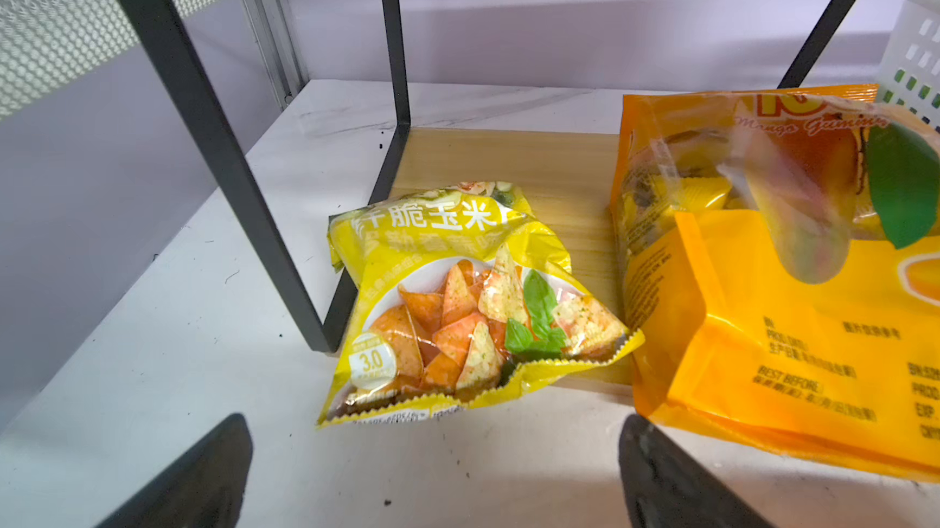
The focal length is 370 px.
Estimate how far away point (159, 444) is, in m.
0.17
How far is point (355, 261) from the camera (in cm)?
15.7
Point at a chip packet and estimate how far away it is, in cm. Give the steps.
Location: (790, 203)
Edge pixels: (789, 91), (789, 455)
Span in the image = 455 − 91 = 364 px
True span ≈ 15.1 cm
Depth = focal length × true span / span in the image = 370 × 15.1 / 364 = 15.3 cm
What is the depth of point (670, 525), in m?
0.08
